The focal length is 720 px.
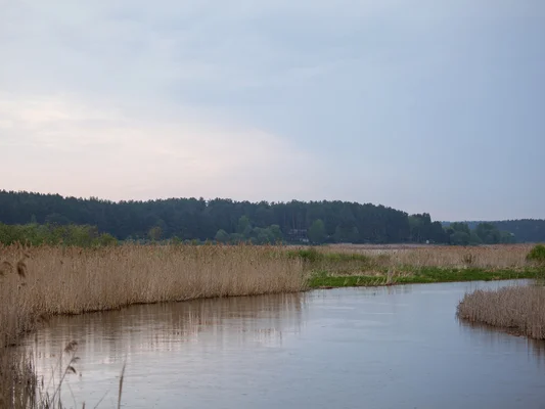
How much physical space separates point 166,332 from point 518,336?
24.6 feet

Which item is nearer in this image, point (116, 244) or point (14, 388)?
point (14, 388)

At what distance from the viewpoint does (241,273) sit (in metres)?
25.0

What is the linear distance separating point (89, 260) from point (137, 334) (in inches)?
232

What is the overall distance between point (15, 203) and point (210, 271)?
170ft

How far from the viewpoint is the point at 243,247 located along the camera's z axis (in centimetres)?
2694

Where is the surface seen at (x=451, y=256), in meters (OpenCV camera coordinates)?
(10.20, 2.94, 41.41)

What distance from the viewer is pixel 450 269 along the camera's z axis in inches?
1503

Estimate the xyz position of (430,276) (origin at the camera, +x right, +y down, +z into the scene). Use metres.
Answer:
(7.59, 3.45, 34.79)

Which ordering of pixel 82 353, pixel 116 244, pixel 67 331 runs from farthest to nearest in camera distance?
pixel 116 244, pixel 67 331, pixel 82 353

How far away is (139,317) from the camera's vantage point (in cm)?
1845

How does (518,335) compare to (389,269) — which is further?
(389,269)

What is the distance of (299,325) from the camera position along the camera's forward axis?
17.3 meters

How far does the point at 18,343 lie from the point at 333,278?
20.3m

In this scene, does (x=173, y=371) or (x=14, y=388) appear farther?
(x=173, y=371)

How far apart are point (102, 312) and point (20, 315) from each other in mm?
4558

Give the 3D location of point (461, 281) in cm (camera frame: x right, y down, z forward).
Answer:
(875, 357, 3358)

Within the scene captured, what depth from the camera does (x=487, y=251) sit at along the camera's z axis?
43902mm

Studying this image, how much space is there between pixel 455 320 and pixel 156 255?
10430 mm

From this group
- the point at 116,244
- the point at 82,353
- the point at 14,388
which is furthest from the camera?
the point at 116,244

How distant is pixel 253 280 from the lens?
25.0 metres

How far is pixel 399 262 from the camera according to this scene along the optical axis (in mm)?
39878

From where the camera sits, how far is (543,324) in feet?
48.4
